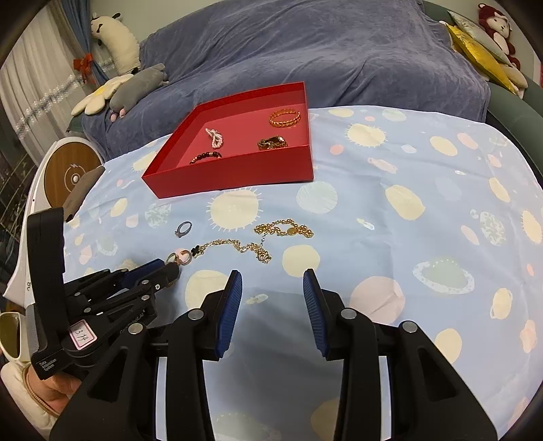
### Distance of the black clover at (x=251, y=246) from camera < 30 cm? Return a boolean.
true

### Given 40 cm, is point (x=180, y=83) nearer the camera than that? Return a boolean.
false

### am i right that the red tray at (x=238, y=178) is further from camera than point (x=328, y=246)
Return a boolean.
true

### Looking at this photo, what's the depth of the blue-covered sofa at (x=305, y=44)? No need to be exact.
77 cm

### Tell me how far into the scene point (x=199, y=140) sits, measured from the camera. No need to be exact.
38 cm

